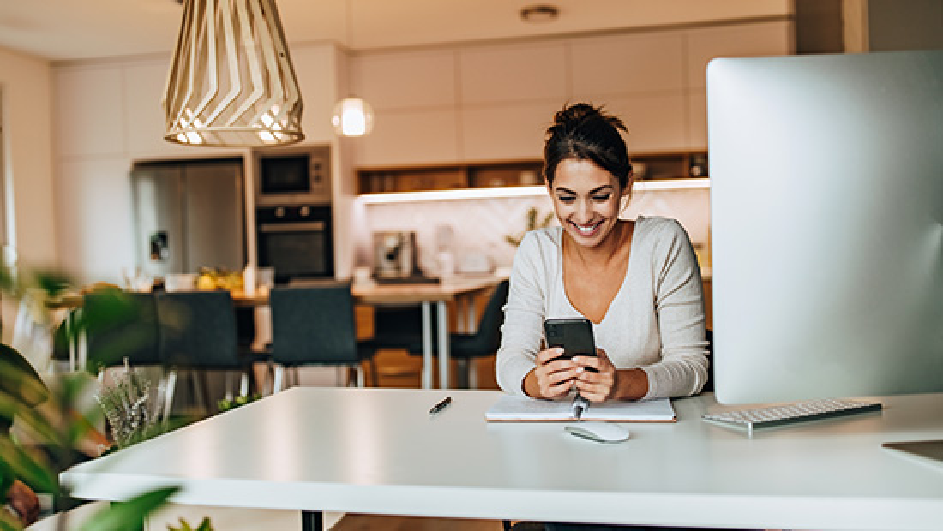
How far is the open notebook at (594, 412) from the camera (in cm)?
122.9
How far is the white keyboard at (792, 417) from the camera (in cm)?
116.4
